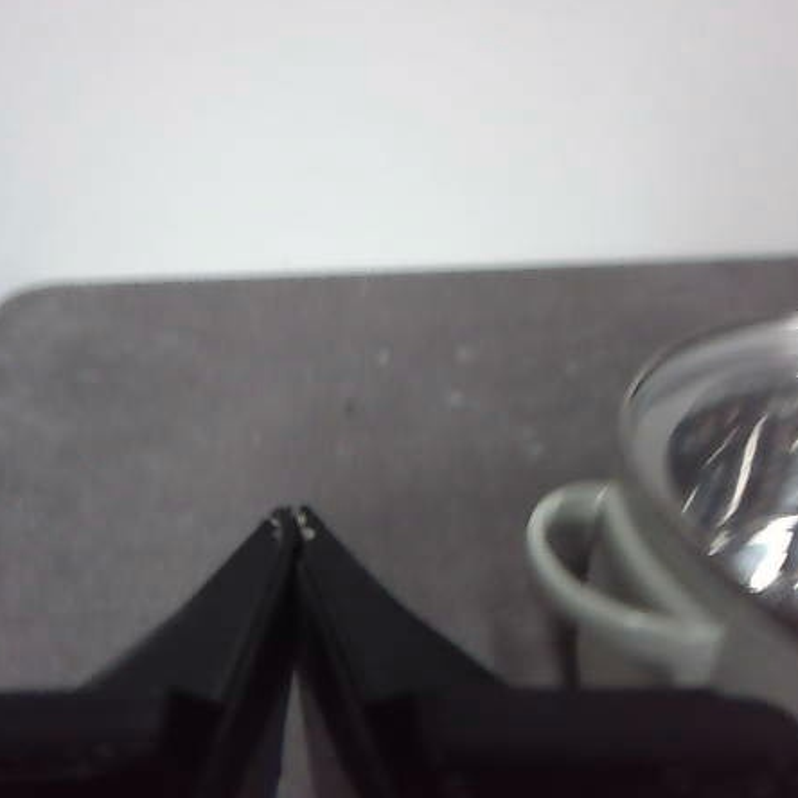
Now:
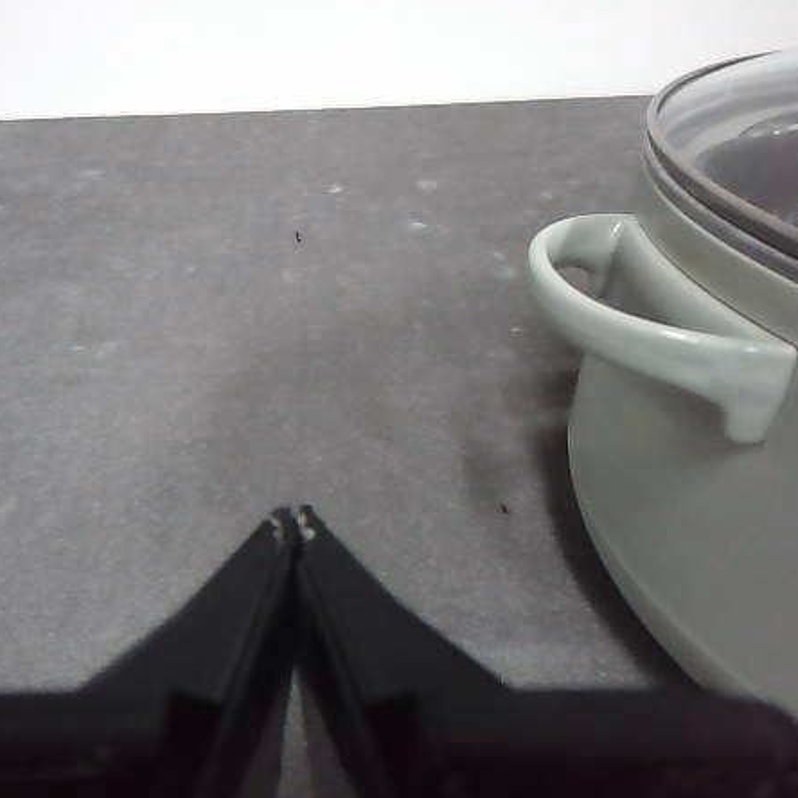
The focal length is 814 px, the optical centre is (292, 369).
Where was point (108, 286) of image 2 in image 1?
[187, 457]
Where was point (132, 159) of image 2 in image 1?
[204, 323]
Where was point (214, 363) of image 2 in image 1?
hidden
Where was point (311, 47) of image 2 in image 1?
[363, 220]
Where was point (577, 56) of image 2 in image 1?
[604, 227]
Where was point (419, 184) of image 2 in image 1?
[458, 354]
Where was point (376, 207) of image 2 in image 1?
[419, 379]
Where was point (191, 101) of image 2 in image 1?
[255, 265]
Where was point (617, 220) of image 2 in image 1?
[601, 486]
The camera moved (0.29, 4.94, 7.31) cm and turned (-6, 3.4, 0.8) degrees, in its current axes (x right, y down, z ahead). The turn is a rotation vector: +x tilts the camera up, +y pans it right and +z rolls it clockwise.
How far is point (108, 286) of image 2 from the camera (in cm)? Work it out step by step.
Match in image 1: (187, 457)
Lens distortion: small
Without the rotation = (187, 457) rotated by (6, -3.4, -0.8) degrees = (139, 374)
Shift in y = 374 - 286 = 88 px
Pixels from centre = 374 - 369 = 5 px
Depth = (focal length · move down - pixels from centre · move ahead) / shift = (814 · 4.94 - 5 · 7.31) / 88 = (4021.16 - 36.55) / 88 = 3984.61 / 88 = 45.3 cm
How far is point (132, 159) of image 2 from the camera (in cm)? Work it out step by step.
Match in image 1: (204, 323)
Lens distortion: small
Without the rotation = (204, 323) rotated by (6, -3.4, -0.8) degrees = (152, 237)
Shift in y = 237 - 159 = 78 px
Pixels from centre = 237 - 369 = -132 px
Depth = (focal length · move down - pixels from centre · move ahead) / shift = (814 · 4.94 - (-132) · 7.31) / 78 = (4021.16 - (-964.92)) / 78 = 4986.08 / 78 = 63.9 cm
